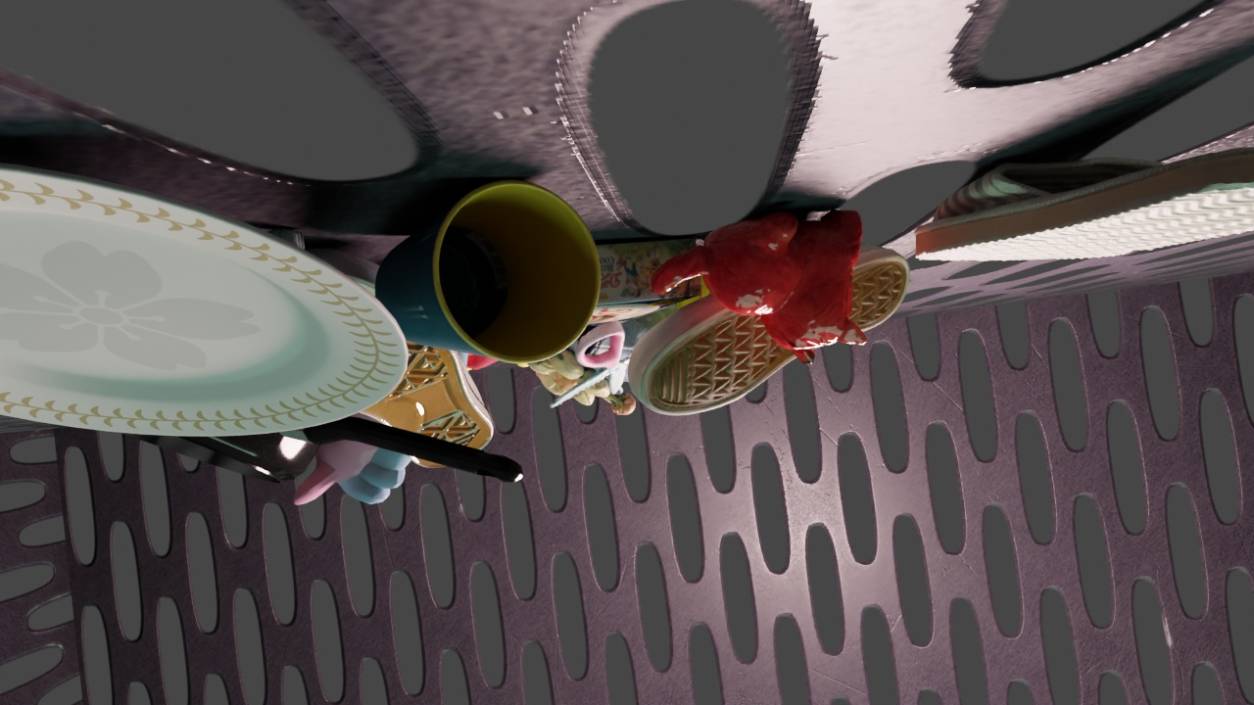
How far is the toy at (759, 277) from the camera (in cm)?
55.5
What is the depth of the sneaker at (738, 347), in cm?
66.0
